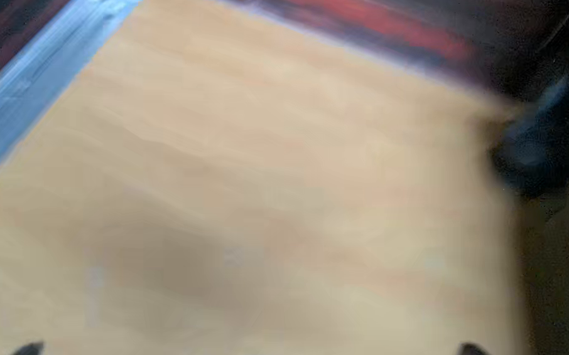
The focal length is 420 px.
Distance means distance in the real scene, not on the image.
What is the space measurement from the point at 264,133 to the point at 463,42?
0.758 feet

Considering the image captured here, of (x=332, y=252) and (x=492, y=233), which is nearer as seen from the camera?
(x=332, y=252)

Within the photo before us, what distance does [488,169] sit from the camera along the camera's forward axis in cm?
39.4

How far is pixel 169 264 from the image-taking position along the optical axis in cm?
26.6

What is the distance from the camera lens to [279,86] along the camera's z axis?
382mm

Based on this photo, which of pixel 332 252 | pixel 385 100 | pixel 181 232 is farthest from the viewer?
pixel 385 100

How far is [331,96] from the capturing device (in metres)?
0.39

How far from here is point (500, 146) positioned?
0.39m

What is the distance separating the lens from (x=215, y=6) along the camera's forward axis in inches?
16.59

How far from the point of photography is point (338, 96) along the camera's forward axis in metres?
0.40

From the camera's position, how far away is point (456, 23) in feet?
1.37

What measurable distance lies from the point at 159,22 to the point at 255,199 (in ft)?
0.66

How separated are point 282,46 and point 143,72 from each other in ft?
0.47

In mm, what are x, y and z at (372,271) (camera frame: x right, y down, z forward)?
(57, 57, 306)

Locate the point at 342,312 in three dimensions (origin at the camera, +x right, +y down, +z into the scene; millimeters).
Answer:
(34, 77, 285)

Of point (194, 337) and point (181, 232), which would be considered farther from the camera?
point (181, 232)

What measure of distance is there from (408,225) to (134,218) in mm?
200

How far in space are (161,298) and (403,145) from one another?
0.24 metres

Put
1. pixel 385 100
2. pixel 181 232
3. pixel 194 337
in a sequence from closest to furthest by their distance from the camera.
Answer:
pixel 194 337, pixel 181 232, pixel 385 100

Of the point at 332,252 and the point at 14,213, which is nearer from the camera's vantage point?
the point at 14,213

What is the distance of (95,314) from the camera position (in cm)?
23.8

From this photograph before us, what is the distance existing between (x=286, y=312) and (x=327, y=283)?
0.04 m

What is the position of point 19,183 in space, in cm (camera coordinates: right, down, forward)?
(-17.9, 0.4, 26.5)
